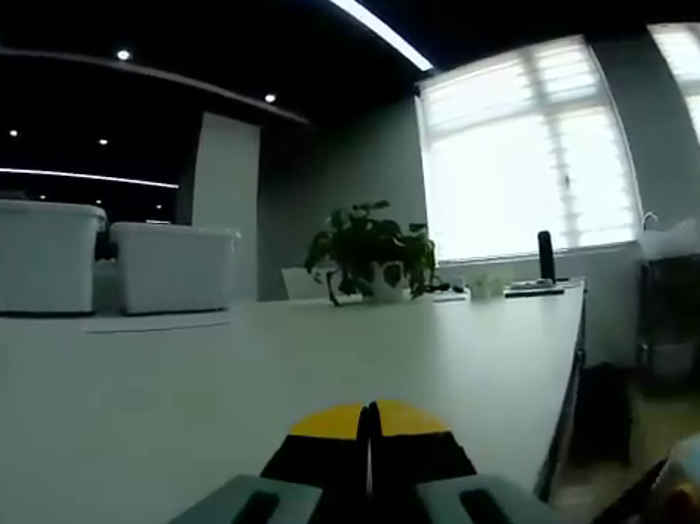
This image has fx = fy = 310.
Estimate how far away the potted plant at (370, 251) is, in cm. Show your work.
Real span ≈ 40.6 cm
Edge pixels: (307, 257), (433, 247)
Span in pixels = √((433 - 307)² + (257 - 247)²) = 126 px
Depth = focal length · real span / span in pixels = 310 · 40.6 / 126 = 99.9 cm
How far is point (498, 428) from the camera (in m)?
0.125
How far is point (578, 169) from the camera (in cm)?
183.0
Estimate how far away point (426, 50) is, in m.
2.545
